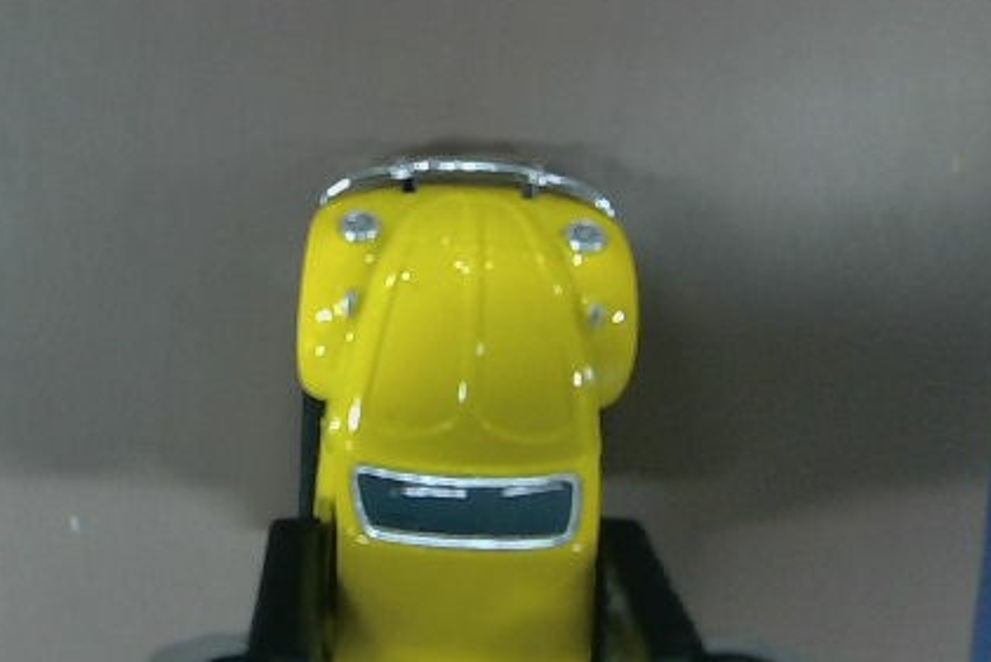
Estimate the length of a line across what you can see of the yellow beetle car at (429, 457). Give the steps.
Physical size ~ 3.5 cm
Edges: (318, 457), (599, 457)
Size in pixels = 599 - 318 = 281 px
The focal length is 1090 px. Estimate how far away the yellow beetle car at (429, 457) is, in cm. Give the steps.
Distance = focal length * physical size / size in pixels = 1090 * 3.5 / 281 = 13.6 cm
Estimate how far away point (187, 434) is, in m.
0.17
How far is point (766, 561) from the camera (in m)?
0.17
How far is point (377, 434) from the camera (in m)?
0.13
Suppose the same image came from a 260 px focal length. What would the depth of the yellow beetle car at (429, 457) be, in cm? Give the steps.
Distance = focal length * physical size / size in pixels = 260 * 3.5 / 281 = 3.2 cm
